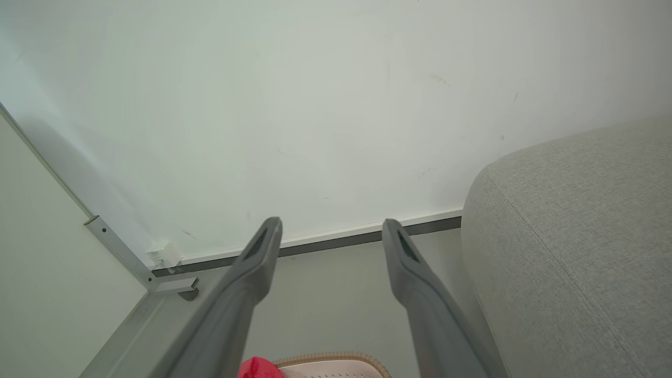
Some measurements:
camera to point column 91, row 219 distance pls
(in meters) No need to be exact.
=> 0.73 m
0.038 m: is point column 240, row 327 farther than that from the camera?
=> yep
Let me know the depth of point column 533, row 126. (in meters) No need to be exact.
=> 0.59 m
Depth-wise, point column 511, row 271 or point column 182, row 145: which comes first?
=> point column 511, row 271
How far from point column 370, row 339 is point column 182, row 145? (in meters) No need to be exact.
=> 0.72 m
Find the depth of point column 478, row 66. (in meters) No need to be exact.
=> 0.54 m
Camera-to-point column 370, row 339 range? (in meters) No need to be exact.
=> 0.58 m
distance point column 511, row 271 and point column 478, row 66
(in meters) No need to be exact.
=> 0.45 m
